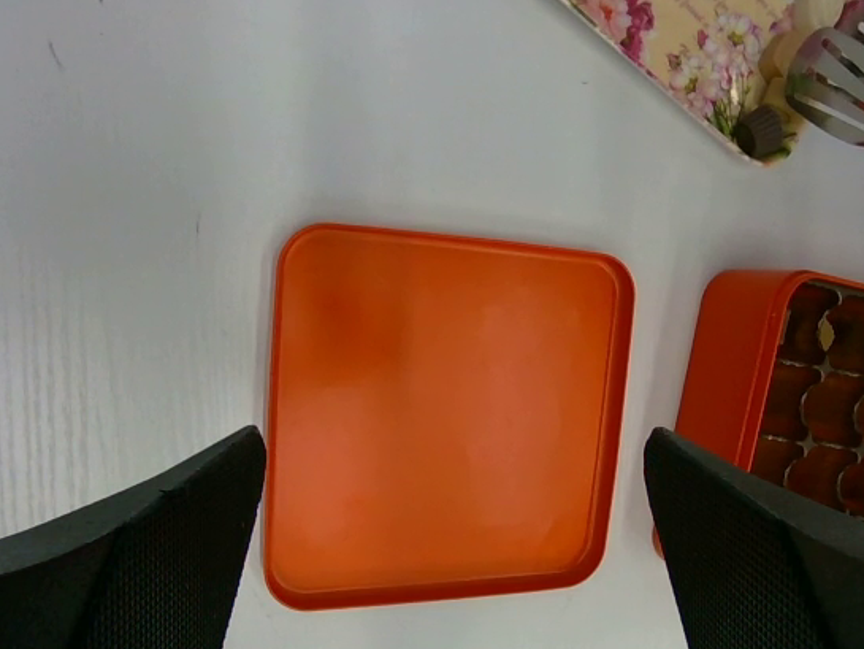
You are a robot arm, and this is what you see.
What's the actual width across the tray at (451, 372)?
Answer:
About 7.5 inches.
